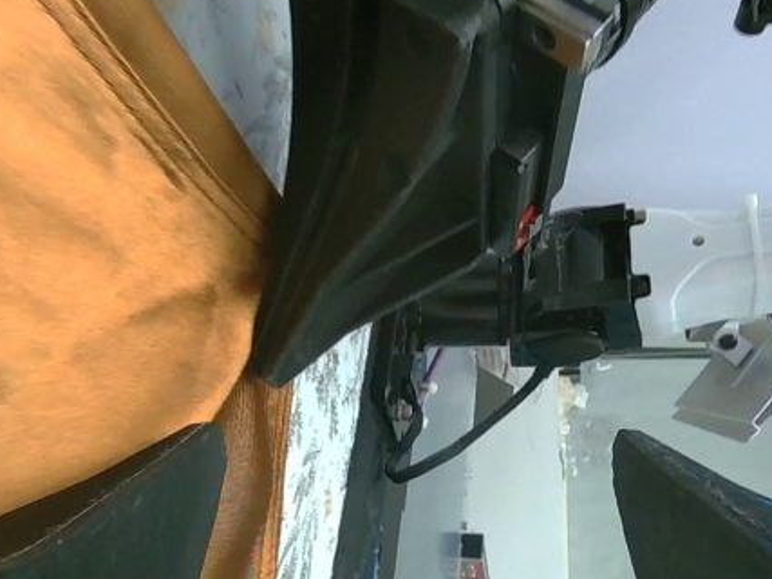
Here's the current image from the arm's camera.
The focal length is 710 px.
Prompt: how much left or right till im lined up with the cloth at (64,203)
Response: Approximately 6.2 cm left.

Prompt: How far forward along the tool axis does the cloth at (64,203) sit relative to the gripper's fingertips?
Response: 1.9 cm from the fingertips.

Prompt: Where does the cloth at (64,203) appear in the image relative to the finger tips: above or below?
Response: In the image, the cloth at (64,203) is above the finger tips.

